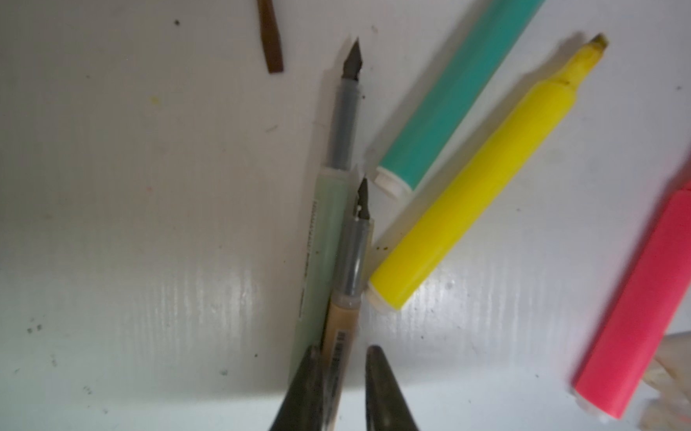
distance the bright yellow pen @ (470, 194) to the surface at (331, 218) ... 2 inches.
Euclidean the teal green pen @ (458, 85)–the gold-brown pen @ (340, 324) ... 3 inches.
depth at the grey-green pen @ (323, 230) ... 4 inches.
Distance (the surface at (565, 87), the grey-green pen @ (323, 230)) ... 4 inches.
